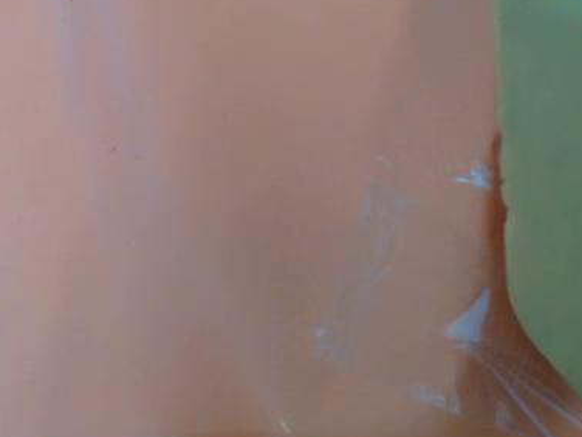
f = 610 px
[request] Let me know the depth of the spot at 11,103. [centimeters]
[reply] 12.9
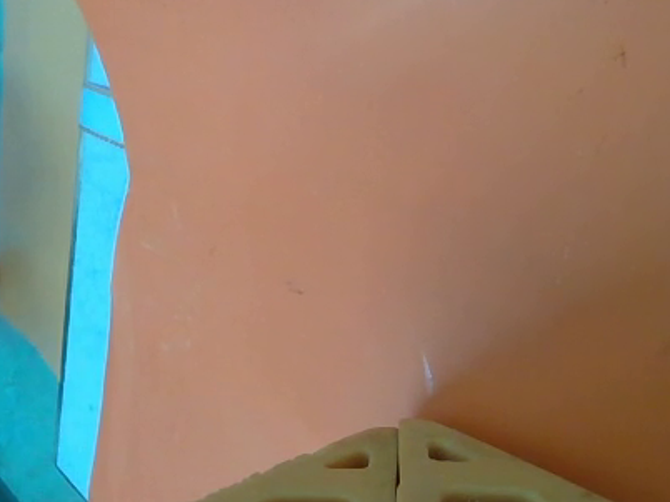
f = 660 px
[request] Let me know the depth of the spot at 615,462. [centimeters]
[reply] 7.6
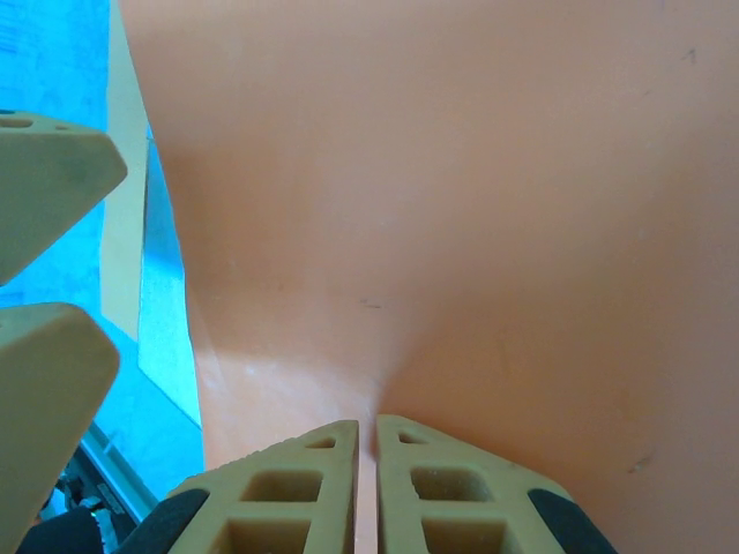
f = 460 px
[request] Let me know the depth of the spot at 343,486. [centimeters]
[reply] 6.6
